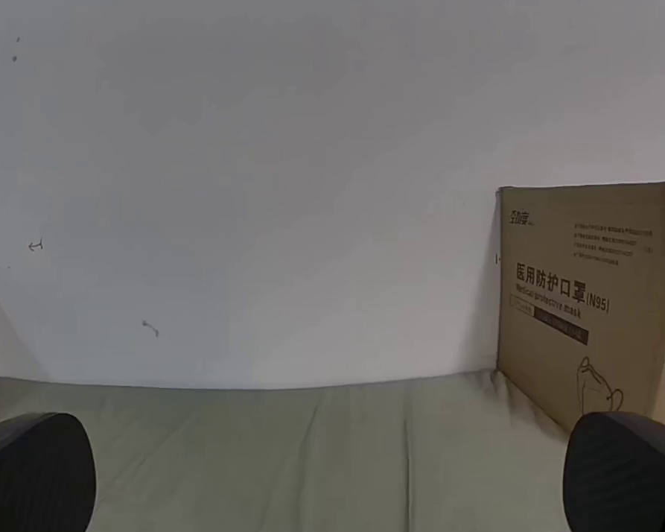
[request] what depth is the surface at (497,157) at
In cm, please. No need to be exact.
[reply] I'd say 104 centimetres.
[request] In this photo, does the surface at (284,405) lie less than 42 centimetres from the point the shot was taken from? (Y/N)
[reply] N.
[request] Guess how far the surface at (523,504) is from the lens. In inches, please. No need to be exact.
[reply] Roughly 22 inches.
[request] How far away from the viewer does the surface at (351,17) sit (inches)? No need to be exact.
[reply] Close to 37 inches.
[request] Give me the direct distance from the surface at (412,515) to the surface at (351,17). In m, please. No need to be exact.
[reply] approx 1.08 metres
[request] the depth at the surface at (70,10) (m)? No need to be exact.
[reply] Estimated at 0.88 metres.
